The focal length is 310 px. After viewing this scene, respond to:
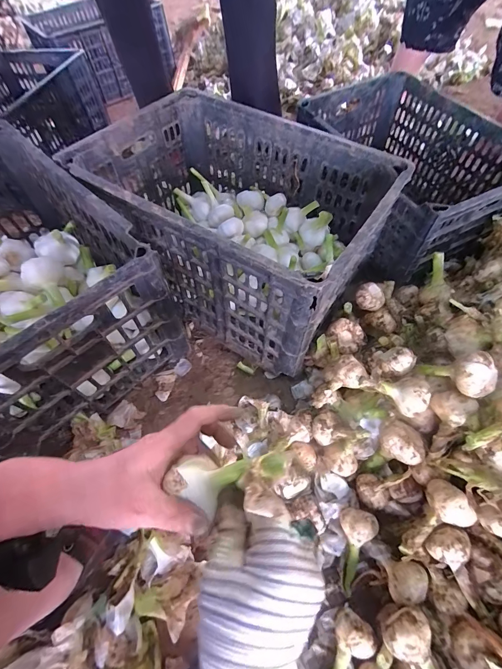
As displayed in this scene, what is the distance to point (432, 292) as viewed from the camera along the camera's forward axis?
57.2cm

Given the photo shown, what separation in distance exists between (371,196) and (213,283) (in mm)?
339

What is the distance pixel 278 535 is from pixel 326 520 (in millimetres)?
317

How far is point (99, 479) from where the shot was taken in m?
0.237

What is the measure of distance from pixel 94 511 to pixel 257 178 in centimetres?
68.0

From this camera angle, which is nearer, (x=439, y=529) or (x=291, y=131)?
(x=439, y=529)

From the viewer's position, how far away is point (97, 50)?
1075 mm

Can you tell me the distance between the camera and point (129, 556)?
0.443 metres

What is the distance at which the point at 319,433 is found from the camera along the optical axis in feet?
1.587

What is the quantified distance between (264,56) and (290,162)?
501mm

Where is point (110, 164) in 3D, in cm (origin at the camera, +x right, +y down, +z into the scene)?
(-25.4, -30.7, 56.0)

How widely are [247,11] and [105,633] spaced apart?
4.208 feet

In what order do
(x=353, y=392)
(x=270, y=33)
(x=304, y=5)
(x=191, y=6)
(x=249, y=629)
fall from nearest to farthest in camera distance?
(x=249, y=629), (x=353, y=392), (x=270, y=33), (x=304, y=5), (x=191, y=6)

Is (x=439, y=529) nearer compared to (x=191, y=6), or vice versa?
(x=439, y=529)

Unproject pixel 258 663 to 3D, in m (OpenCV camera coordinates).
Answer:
(0.004, 0.180, 0.170)

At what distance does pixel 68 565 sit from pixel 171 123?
76.2 centimetres

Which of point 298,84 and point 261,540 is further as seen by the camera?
point 298,84

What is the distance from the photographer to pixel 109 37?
3.432ft

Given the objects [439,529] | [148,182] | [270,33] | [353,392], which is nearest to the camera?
[439,529]

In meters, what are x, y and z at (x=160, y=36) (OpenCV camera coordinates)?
(-0.349, -1.151, 1.198)

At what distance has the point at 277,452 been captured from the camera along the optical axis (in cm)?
48.8

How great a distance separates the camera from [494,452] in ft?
1.215

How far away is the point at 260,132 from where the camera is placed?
0.613 m
